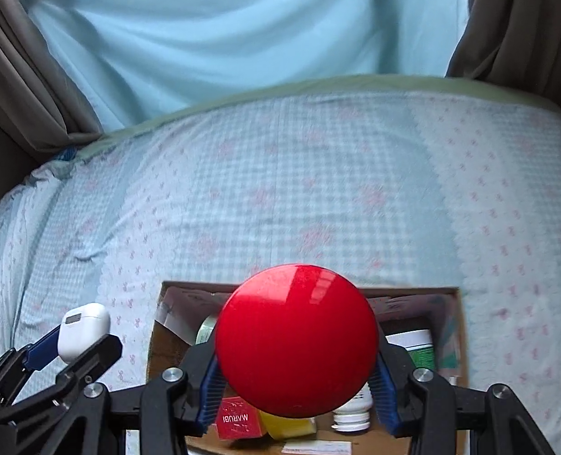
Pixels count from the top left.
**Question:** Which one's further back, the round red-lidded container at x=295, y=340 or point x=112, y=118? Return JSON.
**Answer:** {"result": "point x=112, y=118"}

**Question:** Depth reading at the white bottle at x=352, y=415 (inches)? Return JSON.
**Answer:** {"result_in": 9.1}

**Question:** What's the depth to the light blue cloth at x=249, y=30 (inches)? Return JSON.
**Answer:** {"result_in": 26.2}

